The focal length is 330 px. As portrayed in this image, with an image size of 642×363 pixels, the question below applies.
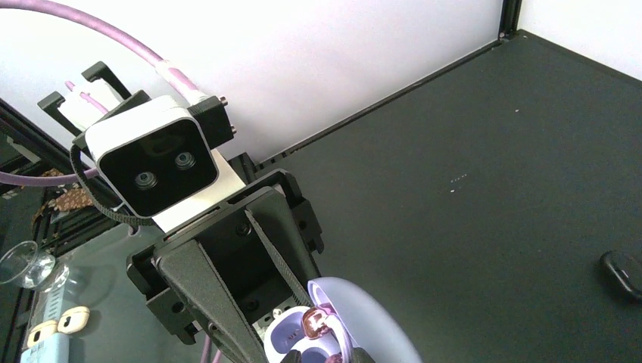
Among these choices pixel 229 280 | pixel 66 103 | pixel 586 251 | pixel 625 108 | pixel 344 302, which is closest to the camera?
pixel 344 302

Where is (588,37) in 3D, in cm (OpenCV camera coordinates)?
(54.3, -29.1, 64.9)

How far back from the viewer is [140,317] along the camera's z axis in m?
0.588

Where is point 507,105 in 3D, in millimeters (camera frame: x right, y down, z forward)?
(379, -153, 647)

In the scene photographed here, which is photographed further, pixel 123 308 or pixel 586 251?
pixel 123 308

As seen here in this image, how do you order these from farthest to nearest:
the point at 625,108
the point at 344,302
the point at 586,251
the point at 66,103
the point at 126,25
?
1. the point at 625,108
2. the point at 126,25
3. the point at 586,251
4. the point at 66,103
5. the point at 344,302

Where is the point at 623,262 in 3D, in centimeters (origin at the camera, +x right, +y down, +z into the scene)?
(38.9, 10.2, 41.2)

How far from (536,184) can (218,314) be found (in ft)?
1.845

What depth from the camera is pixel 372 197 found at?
60.6 centimetres

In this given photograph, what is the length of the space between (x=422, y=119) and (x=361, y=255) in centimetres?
32.9

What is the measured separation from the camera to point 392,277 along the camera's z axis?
0.505m

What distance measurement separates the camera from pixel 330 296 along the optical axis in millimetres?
121

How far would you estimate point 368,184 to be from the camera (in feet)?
2.055

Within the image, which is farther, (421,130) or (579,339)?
(421,130)

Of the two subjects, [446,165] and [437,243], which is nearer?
[437,243]

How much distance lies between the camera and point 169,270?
0.147 m

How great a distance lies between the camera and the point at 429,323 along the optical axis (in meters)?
0.452

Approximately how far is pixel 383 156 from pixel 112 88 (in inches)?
18.37

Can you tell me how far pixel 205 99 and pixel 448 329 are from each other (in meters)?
0.438

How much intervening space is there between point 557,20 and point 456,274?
0.612 metres

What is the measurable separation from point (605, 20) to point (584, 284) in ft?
1.666

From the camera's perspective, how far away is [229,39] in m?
0.592

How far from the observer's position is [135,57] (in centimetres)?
55.3
